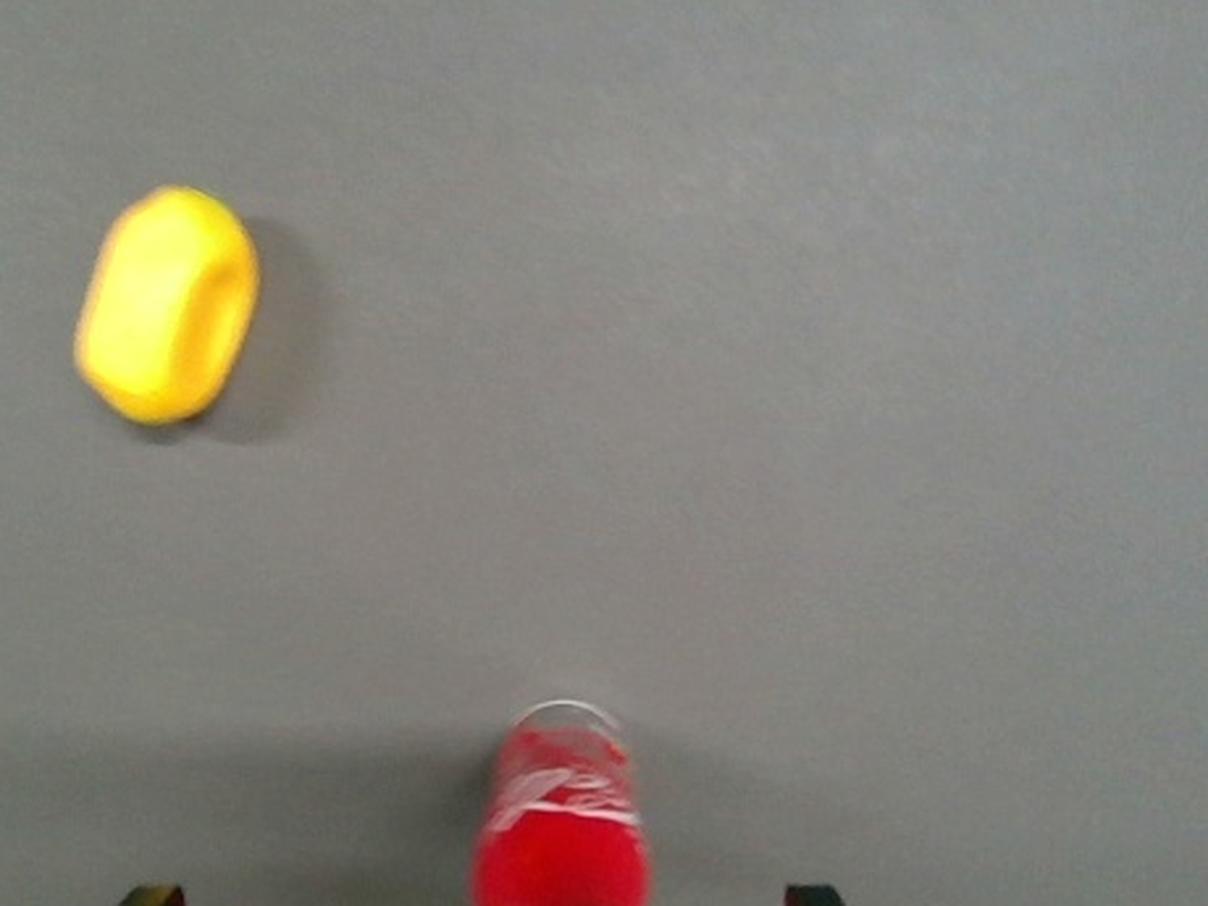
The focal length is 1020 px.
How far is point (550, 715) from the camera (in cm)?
37.5
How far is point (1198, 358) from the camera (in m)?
0.37
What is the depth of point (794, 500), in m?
0.38
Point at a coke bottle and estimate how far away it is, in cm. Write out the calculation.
Pixel: (563, 857)
Opposite edges: (476, 895), (647, 895)
Apparent size = 647 - 476 = 171 px
True size ≈ 4.5 cm
Distance from the camera = focal length * true size / apparent size = 1020 * 4.5 / 171 = 26.8 cm
